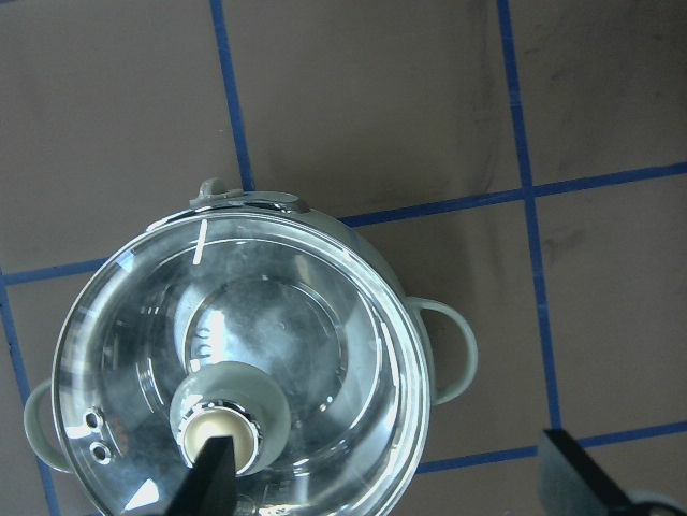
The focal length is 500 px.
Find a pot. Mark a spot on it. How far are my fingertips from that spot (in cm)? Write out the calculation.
Where the fingertips would meet: at (383, 441), depth ~ 16.0 cm
Pot: at (249, 321), depth ~ 37.2 cm
Forward = object depth - fingertip depth = 37.2 - 16.0 = 21.2 cm
Right of the fingertips ~ -8.6 cm
Down from the fingertips ~ -1.0 cm
Distance = sqrt(forward**2 + right**2 + down**2) = sqrt(21.2**2 + (-8.6)**2 + (-1.0)**2) = 22.9 cm
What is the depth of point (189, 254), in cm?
33.2
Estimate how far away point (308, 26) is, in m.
0.420
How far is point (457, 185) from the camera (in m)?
0.435
